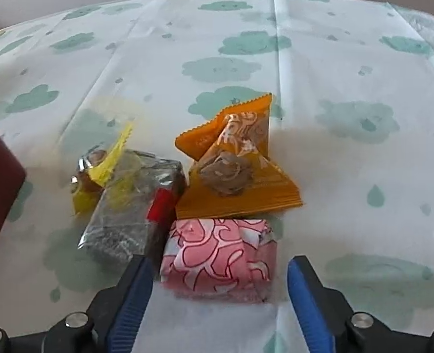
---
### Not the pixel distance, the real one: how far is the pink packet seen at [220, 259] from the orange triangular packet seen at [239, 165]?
5.1 cm

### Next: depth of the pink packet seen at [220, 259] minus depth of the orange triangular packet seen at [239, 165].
-3.1 cm

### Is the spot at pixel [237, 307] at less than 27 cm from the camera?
Yes

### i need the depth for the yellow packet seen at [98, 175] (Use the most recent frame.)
13.6 cm

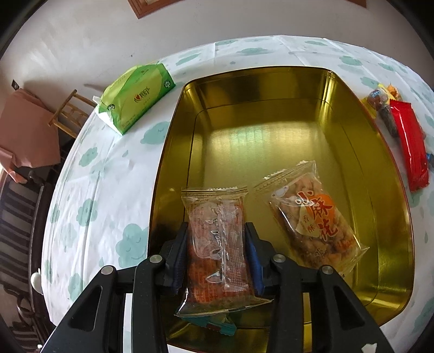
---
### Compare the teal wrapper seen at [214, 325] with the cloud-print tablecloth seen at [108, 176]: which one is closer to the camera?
The teal wrapper

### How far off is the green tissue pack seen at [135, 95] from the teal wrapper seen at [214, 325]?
29.6 cm

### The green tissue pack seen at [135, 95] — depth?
21.6 cm

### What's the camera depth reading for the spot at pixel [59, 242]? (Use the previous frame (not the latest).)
16.1 cm

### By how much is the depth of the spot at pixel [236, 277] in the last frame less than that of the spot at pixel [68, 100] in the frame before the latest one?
16.6 cm

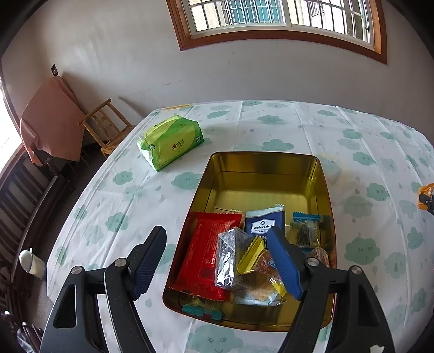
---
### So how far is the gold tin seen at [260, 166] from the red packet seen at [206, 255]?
16.7 cm

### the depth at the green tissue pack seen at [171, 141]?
33.2 cm

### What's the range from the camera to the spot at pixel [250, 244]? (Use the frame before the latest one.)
8.8 cm

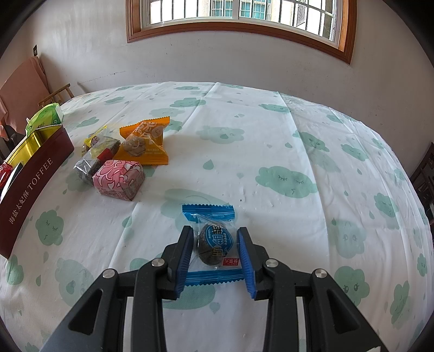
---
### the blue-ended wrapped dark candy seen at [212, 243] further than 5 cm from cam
Yes

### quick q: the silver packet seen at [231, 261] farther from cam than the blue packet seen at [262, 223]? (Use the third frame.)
No

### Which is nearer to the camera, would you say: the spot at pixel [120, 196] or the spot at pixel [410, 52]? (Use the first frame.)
The spot at pixel [120, 196]

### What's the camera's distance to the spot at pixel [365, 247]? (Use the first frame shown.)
14.3 cm

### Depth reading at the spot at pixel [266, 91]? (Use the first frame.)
22.6 cm

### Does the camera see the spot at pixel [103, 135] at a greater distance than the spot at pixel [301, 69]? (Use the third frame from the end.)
Yes

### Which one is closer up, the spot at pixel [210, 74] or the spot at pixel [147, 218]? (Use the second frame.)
The spot at pixel [147, 218]

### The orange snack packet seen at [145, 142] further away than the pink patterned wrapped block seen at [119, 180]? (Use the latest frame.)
Yes

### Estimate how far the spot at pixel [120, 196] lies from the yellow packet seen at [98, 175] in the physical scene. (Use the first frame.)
1.6 cm

